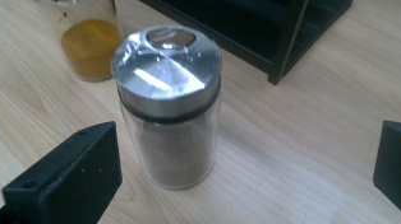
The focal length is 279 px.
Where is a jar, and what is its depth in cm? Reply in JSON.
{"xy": [168, 109], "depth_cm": 13.6}
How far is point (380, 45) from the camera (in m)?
0.334
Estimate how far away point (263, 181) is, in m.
0.215
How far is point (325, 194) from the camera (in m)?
0.211
